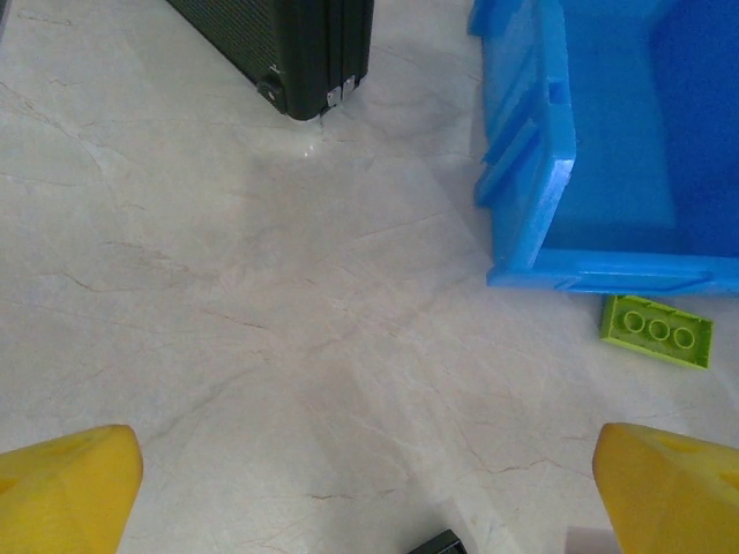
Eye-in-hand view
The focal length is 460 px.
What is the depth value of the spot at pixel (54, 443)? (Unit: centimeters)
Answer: Roughly 7.9 cm.
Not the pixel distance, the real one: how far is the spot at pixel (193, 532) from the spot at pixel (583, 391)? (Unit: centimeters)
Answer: Roughly 23.8 cm.
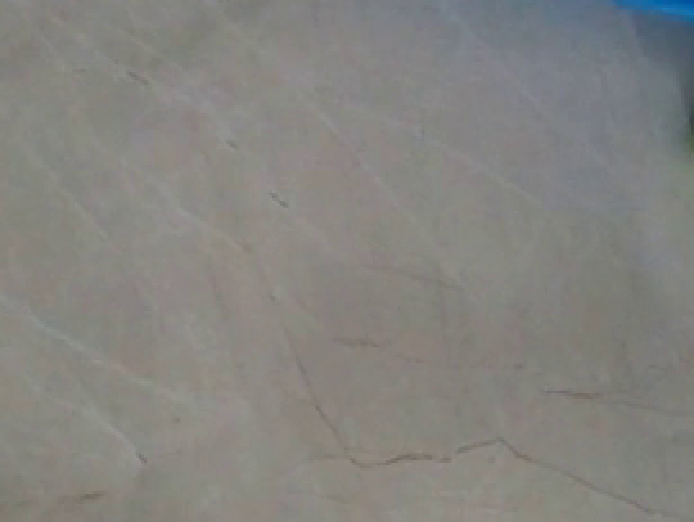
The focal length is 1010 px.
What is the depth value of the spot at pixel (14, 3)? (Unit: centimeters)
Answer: Roughly 19.7 cm.
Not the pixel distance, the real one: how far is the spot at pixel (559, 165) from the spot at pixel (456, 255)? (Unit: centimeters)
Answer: Roughly 3.2 cm.
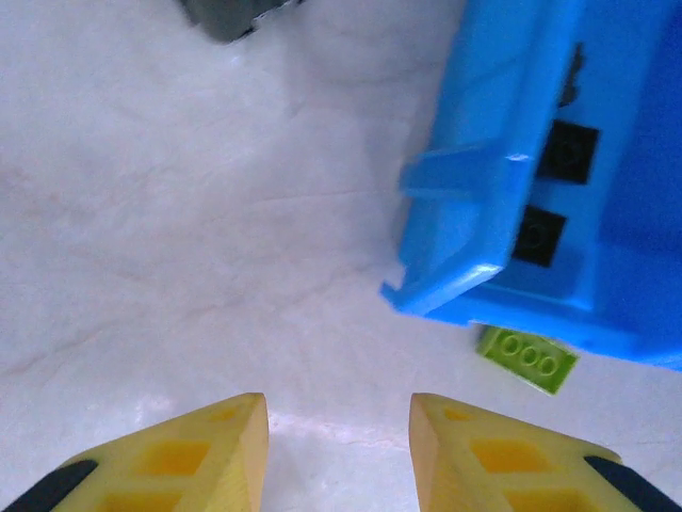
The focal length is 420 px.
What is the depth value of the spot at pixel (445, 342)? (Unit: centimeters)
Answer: Roughly 26.9 cm.
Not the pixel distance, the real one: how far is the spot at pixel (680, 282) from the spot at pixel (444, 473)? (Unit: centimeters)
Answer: Roughly 21.7 cm.
